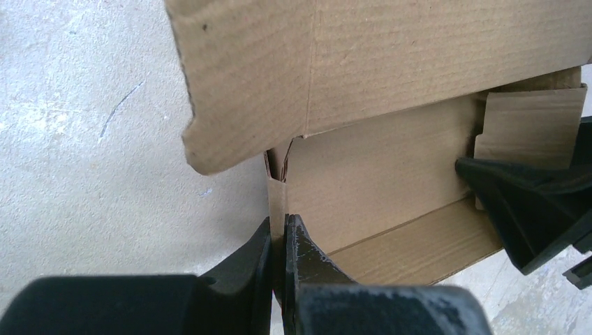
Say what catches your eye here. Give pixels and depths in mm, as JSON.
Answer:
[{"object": "box wall", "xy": [391, 56], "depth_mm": 105}]

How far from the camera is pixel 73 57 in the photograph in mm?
135

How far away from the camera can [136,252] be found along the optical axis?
152 millimetres

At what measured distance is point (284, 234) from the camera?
122 mm

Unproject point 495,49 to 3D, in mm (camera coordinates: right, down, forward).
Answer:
(79, -49, 120)

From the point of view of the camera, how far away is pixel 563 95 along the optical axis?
170 mm

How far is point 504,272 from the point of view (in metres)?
0.28

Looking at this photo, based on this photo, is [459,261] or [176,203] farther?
[459,261]

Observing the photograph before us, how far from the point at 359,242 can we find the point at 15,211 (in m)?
0.18

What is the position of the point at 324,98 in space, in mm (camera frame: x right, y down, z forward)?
(8, -24, 103)

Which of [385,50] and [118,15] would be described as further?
[118,15]

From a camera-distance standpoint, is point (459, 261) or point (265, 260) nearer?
point (265, 260)

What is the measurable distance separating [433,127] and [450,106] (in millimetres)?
19

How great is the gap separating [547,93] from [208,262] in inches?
8.61

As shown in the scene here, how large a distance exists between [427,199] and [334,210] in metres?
0.07

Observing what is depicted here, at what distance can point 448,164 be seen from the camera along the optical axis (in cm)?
21.1

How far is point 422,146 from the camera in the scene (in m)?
0.20

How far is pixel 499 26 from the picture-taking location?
4.54 inches
